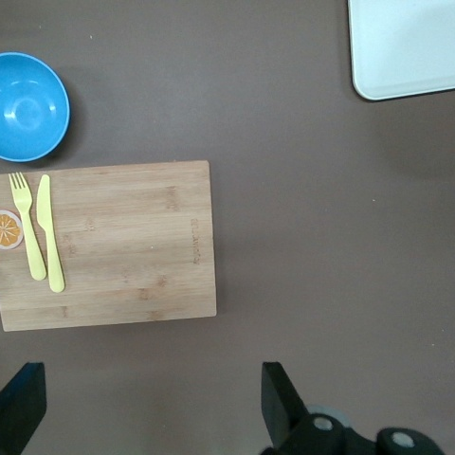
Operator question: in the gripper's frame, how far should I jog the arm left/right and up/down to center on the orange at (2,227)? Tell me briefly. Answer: Move the gripper 9.6 inches left and 1.4 inches up.
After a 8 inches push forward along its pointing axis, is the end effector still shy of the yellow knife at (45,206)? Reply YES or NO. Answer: YES
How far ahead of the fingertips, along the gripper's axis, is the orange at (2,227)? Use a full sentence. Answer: Depth-wise, along the approach, the orange at (2,227) lies in front of the fingers by 14.4 inches.
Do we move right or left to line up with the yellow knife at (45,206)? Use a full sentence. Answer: Aligning the TCP with the yellow knife at (45,206) requires a shift to the left.
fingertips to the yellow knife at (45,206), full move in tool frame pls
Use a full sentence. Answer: It's 7.1 inches left, 2.6 inches up and 14.4 inches forward in the gripper's frame.
